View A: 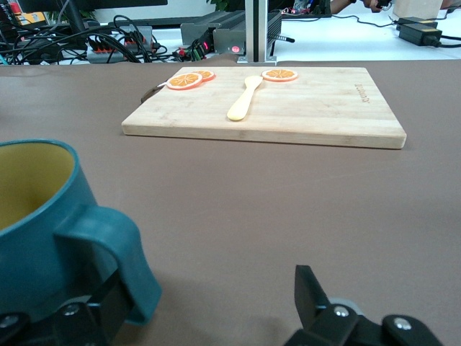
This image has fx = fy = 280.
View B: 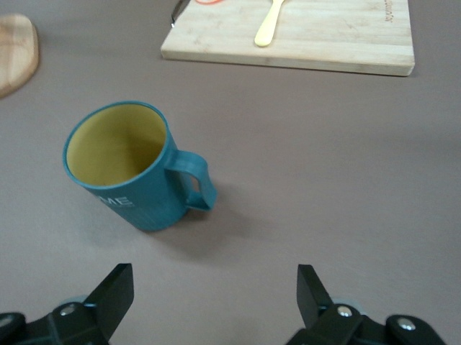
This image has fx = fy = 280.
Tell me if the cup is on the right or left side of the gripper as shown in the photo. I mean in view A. left
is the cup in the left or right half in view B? left
